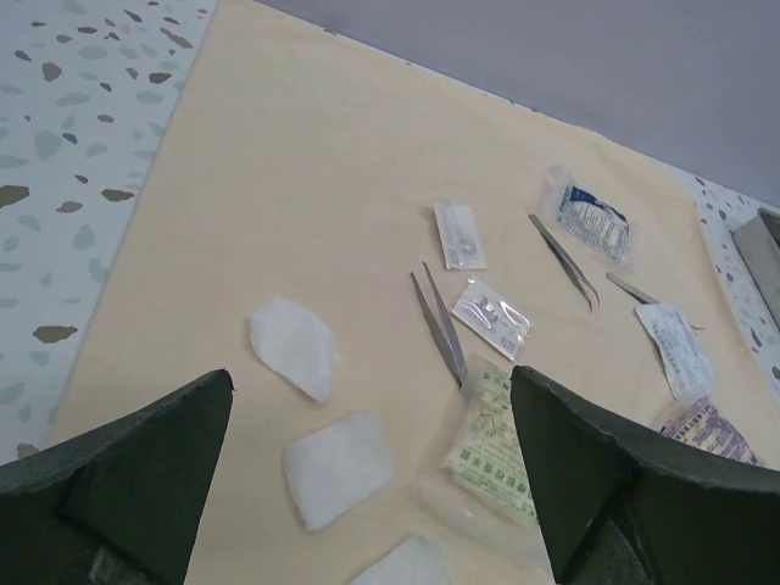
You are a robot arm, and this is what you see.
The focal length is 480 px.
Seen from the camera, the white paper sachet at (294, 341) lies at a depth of 0.30 m.
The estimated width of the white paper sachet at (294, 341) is 0.06 m.
